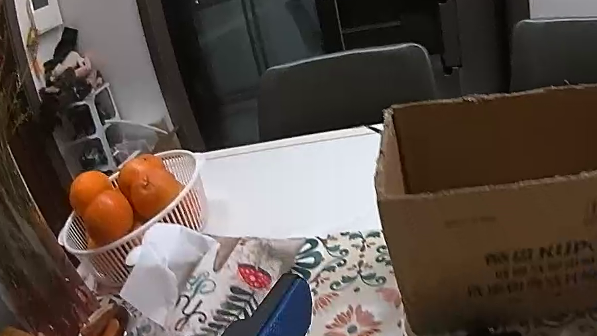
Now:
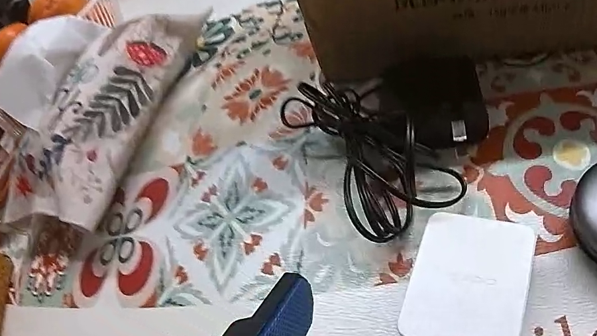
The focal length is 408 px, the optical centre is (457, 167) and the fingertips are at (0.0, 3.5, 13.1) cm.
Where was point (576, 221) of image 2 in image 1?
out of view
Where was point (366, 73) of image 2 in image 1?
[441, 328]
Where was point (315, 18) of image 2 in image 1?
[410, 297]
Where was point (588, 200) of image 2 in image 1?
out of view
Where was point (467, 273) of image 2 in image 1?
out of view
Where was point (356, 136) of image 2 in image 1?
out of view
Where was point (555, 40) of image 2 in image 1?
[581, 305]
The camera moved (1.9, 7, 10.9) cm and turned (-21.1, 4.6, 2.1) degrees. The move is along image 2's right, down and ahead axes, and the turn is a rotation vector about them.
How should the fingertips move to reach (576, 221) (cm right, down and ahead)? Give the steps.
In image 1: out of view, so can't triangulate
Depth ≈ 16.0 cm
Right of the camera ≈ 4.8 cm
Down from the camera ≈ 2.2 cm
Offset = (right, down, depth) - fingertips = (4.8, 2.2, 16.0) - (0.0, 3.5, 13.1) = (4.8, -1.3, 2.9) cm
Would closing now pinch that exact spot? no
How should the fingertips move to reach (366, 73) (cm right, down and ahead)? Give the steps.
In image 1: (441, 328)
Lens distortion: too large to triangulate
Depth ≈ 24.4 cm
Right of the camera ≈ -5.6 cm
Down from the camera ≈ -5.8 cm
Offset = (right, down, depth) - fingertips = (-5.6, -5.8, 24.4) - (0.0, 3.5, 13.1) = (-5.6, -9.3, 11.3) cm
Would closing now pinch that exact spot? no
